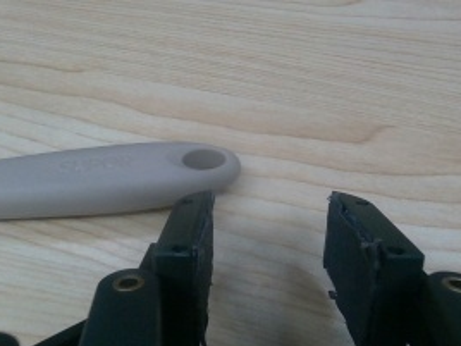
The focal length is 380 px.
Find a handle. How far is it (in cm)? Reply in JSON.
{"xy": [121, 178], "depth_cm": 12.0}
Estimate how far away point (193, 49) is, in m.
0.180
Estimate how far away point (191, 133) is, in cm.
15.0
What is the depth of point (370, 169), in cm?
14.1
